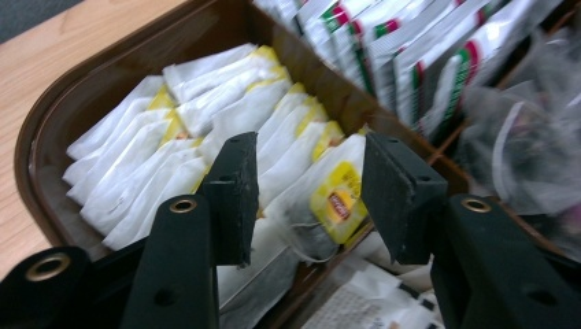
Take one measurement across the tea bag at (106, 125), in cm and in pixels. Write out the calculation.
Real size ≈ 5.5 cm
Edge pixels: (72, 157), (161, 77)
Apparent size = √((161 − 72)² + (157 − 77)²) = 120 px
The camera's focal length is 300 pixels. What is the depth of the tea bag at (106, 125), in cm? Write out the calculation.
Depth = focal length × real size ÷ apparent size = 300 × 5.5 ÷ 120 = 13.8 cm
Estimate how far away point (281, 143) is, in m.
0.142
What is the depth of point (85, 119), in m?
0.132
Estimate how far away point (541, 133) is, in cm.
11.3
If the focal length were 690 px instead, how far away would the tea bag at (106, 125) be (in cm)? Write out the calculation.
Depth = focal length × real size ÷ apparent size = 690 × 5.5 ÷ 120 = 31.6 cm
